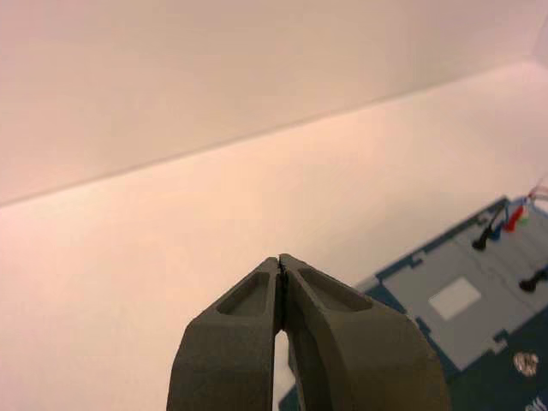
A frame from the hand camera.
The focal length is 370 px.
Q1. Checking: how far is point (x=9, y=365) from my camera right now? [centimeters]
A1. About 40.1 centimeters

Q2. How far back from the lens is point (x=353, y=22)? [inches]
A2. About 22.5 inches

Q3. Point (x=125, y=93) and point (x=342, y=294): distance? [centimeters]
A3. About 50.5 centimeters

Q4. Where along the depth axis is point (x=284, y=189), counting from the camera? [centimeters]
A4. About 56.5 centimeters

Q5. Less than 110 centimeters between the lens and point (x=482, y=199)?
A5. Yes

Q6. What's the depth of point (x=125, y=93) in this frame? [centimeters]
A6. About 51.1 centimeters

